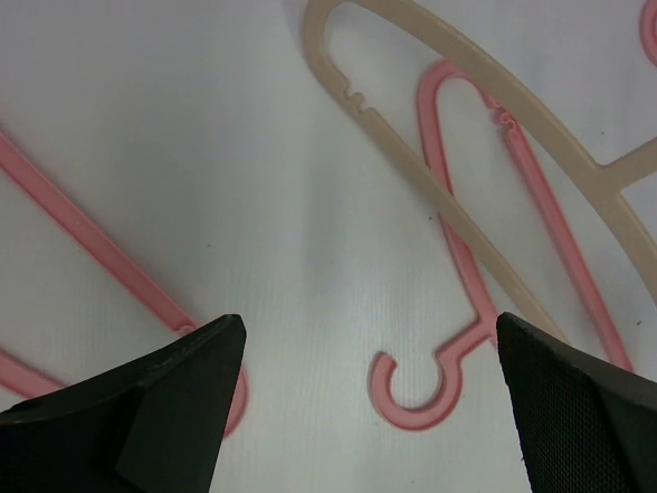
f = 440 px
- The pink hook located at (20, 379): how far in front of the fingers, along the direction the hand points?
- The pink hook located at (20, 379) is 35 millimeters ahead.
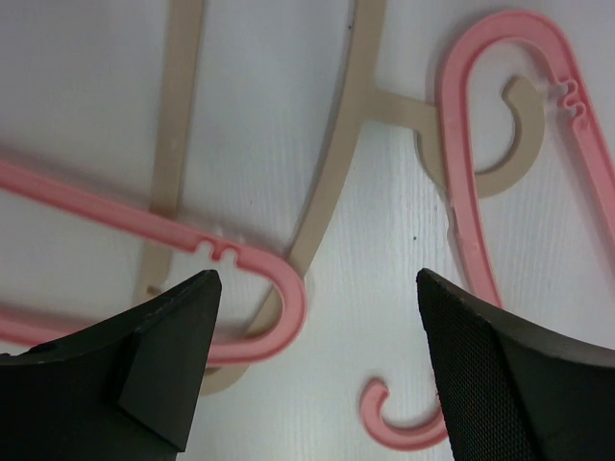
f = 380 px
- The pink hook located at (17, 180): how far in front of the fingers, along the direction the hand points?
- The pink hook located at (17, 180) is 71 millimeters ahead.
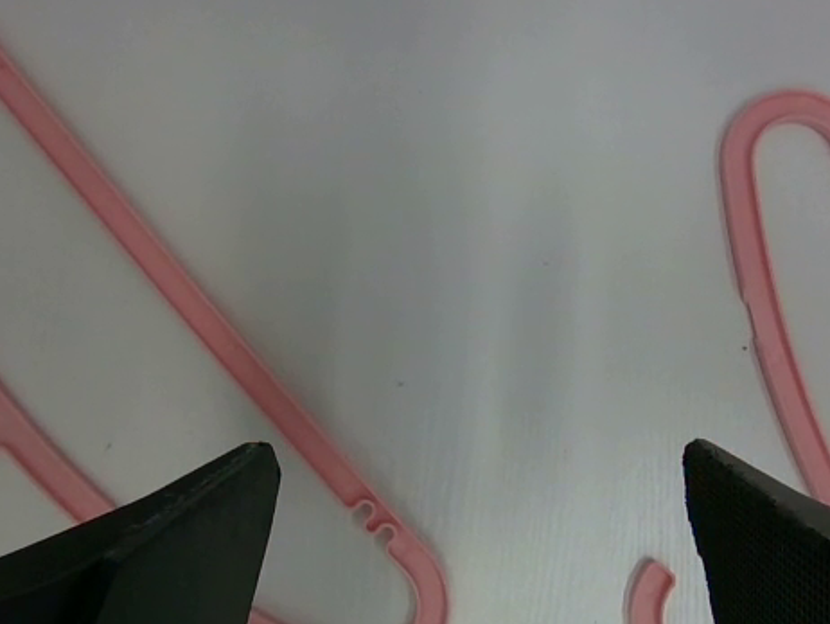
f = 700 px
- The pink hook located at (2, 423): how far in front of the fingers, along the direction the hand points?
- The pink hook located at (2, 423) is 102 millimeters ahead.
